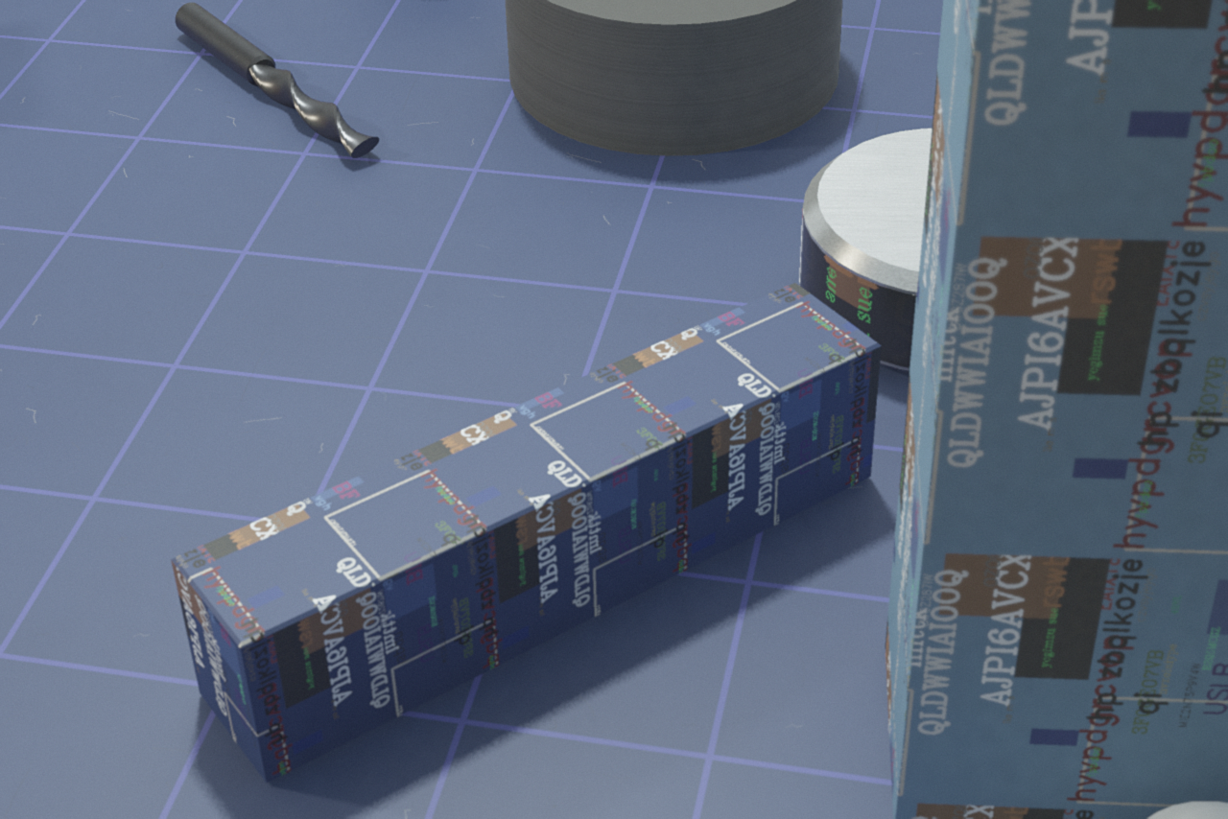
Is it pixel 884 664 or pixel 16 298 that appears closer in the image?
pixel 884 664

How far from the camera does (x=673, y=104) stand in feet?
2.136

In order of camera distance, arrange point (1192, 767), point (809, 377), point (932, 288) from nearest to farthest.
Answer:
1. point (932, 288)
2. point (1192, 767)
3. point (809, 377)

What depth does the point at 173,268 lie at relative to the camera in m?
0.619

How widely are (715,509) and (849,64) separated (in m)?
0.258

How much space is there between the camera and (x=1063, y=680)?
0.410 metres

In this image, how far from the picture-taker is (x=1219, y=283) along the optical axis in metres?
0.347

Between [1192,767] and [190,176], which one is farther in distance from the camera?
[190,176]

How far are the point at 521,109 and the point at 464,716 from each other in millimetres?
277

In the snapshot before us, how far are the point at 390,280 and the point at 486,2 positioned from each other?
179mm

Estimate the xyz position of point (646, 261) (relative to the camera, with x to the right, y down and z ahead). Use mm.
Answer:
(10, -45, 617)

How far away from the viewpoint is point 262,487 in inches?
21.19

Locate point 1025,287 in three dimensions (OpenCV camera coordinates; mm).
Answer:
(71, -21, 350)

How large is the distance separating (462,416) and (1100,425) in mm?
232

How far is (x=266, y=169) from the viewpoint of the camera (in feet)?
2.172

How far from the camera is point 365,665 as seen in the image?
0.456 meters

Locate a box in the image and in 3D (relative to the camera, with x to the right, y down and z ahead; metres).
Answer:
(524,526), at (-0.021, 0.027, 0.464)

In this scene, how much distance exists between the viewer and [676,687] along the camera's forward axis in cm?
47.9
